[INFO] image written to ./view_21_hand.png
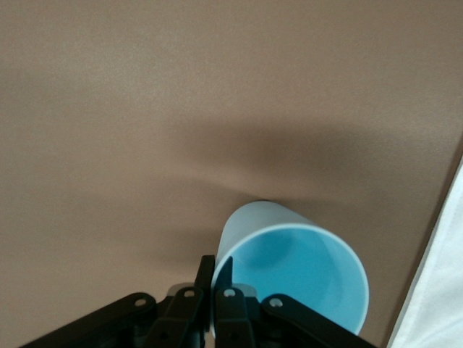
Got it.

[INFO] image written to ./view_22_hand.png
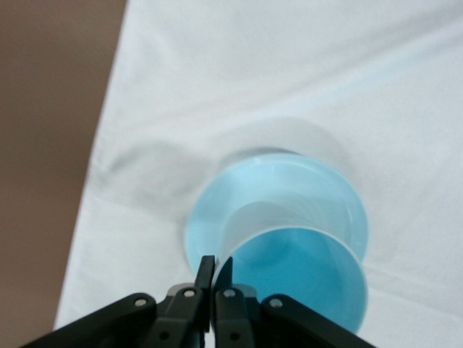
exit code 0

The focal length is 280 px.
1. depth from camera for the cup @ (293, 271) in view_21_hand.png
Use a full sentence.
The camera depth at the cup @ (293, 271) in view_21_hand.png is 20.0 cm.
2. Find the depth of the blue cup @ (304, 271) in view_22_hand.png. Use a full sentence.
The camera depth at the blue cup @ (304, 271) in view_22_hand.png is 23.2 cm.
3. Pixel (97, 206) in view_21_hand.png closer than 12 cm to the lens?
no
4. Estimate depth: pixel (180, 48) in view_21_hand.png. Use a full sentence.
From the look of it, pixel (180, 48) in view_21_hand.png is 18.3 cm from the camera.
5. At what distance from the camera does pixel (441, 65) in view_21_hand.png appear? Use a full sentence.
The camera sees pixel (441, 65) in view_21_hand.png at a depth of 18.2 cm.
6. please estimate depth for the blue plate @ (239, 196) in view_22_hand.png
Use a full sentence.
The z-distance from the camera to the blue plate @ (239, 196) in view_22_hand.png is 28.1 cm.
